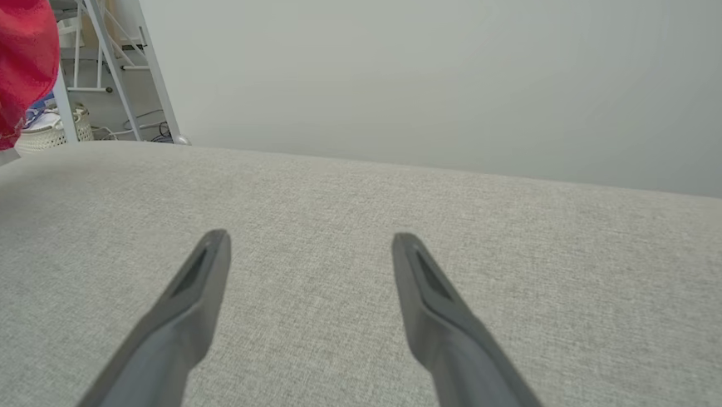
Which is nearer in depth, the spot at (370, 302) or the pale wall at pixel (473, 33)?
spot at (370, 302)
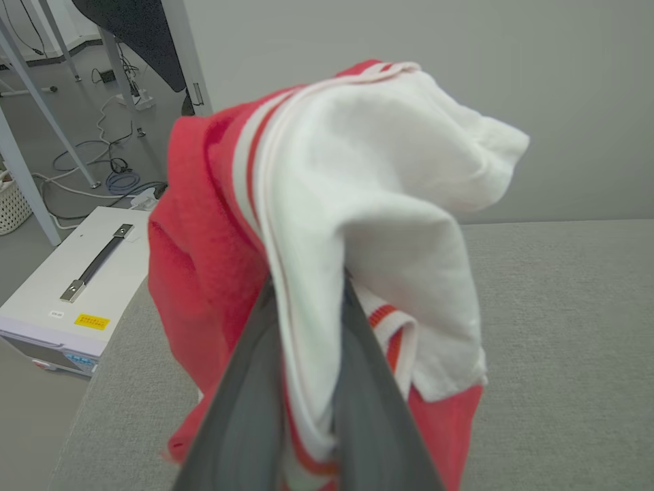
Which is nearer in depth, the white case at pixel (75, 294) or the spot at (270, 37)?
spot at (270, 37)
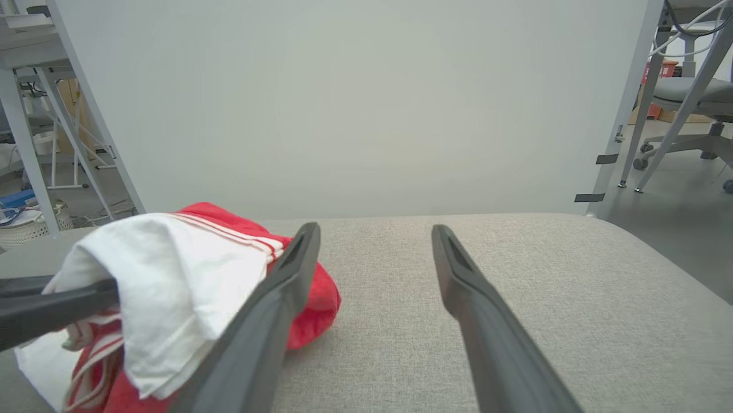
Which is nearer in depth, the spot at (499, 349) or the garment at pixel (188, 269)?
spot at (499, 349)
